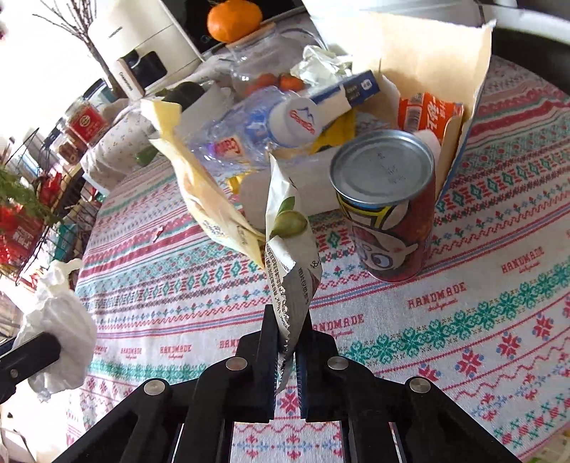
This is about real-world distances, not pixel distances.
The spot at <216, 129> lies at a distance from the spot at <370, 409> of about 19 cm.
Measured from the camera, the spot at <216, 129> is 17 cm away.
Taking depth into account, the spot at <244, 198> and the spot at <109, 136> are 61 cm apart.
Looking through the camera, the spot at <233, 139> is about 16 cm away.
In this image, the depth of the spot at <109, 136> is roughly 53 cm.
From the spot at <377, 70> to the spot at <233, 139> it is 16 cm.
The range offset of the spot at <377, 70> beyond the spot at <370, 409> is 14 cm.
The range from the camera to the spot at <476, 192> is 15 cm.
